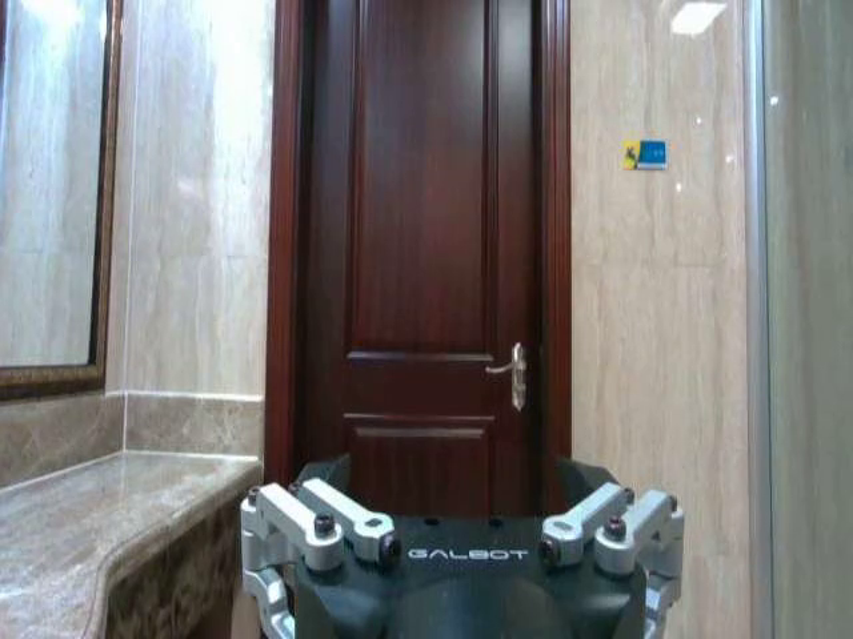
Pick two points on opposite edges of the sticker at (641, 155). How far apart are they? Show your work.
Real span ≈ 12.2 cm
Edges: (624, 155), (667, 155)
Span in the image = 667 − 624 = 43 px
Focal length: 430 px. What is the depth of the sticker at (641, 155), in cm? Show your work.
Depth = focal length × real span / span in the image = 430 × 12.2 / 43 = 122.0 cm
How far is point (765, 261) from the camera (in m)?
1.173
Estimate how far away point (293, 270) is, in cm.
115.3
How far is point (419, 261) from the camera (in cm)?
126.9
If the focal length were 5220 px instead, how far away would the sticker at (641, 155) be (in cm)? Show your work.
Depth = focal length × real span / span in the image = 5220 × 12.2 / 43 = 1481.0 cm
